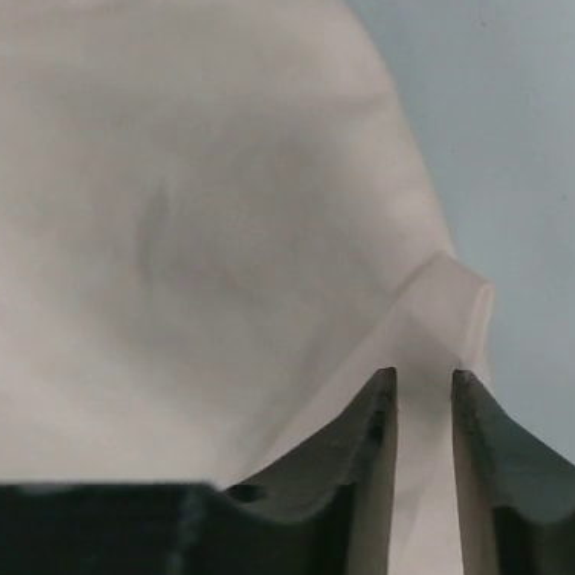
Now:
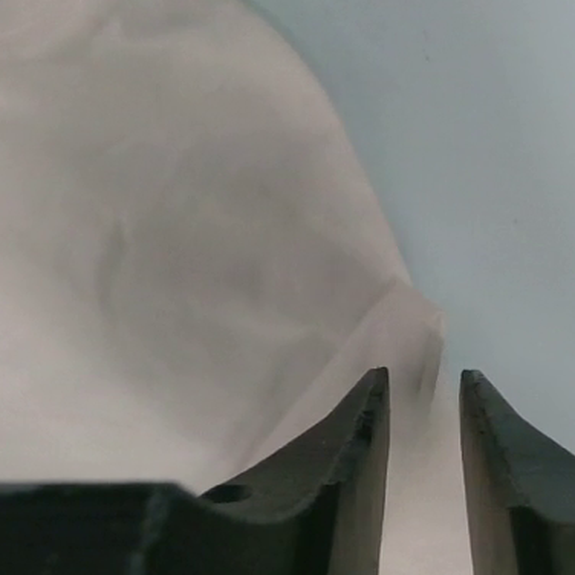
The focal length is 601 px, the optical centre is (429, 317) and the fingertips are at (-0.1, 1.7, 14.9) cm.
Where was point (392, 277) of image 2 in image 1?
[437, 249]
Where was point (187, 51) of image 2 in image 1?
[239, 5]
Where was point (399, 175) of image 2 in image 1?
[449, 144]
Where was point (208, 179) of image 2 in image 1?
[254, 143]
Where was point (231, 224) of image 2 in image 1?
[274, 191]
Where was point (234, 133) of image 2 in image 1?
[282, 96]
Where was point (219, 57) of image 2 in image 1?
[272, 13]
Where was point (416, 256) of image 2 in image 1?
[461, 228]
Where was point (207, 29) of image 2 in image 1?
out of view
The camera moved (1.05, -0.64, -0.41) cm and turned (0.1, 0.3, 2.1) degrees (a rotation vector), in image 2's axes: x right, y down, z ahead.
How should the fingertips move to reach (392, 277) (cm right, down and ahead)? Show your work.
Same point in image 1: (437, 249)
Lens distortion: small
With the camera's turn undone = (437, 249) rotated by (-0.1, -0.3, -2.1) degrees = (431, 250)
Parallax in x = 431 - 392 = 39 px
Pixels from centre = 431 - 429 = 2 px
Depth = (focal length × move right - pixels from centre × move ahead) / parallax = (601 × 1.05 - 2 × (-0.41)) / 39 = (631.05 - (-0.82)) / 39 = 631.87 / 39 = 16.2 cm
Right of the camera = (x - centre x) × depth / focal length = (392 - 429) × 16.2 / 601 = -1.0 cm
Down from the camera = (y - centre y) × depth / focal length = (277 - 317) × 16.2 / 601 = -1.1 cm
Offset = (right, down, depth) - fingertips = (-1.0, -1.1, 16.2) - (-0.1, 1.7, 14.9) = (-0.9, -2.8, 1.3) cm
Between the fingers? no
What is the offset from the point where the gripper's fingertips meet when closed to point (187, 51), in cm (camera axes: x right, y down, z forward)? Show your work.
Same point in image 1: (239, 5)
Lens distortion: small
With the camera's turn undone = (239, 5) rotated by (-0.1, -0.3, -2.1) degrees = (224, 13)
Parallax in y = 13 - 51 = -38 px
Pixels from centre = 13 - 317 = -304 px
Depth = (focal length × move down - pixels from centre × move ahead) / parallax = (601 × (-0.64) - (-304) × (-0.41)) / (-38) = (-384.64 - 124.64) / (-38) = -509.28 / (-38) = 13.4 cm
Right of the camera = (x - centre x) × depth / focal length = (187 - 429) × 13.4 / 601 = -5.4 cm
Down from the camera = (y - centre y) × depth / focal length = (51 - 317) × 13.4 / 601 = -5.9 cm
Offset = (right, down, depth) - fingertips = (-5.4, -5.9, 13.4) - (-0.1, 1.7, 14.9) = (-5.3, -7.6, -1.5) cm
Between the fingers? no
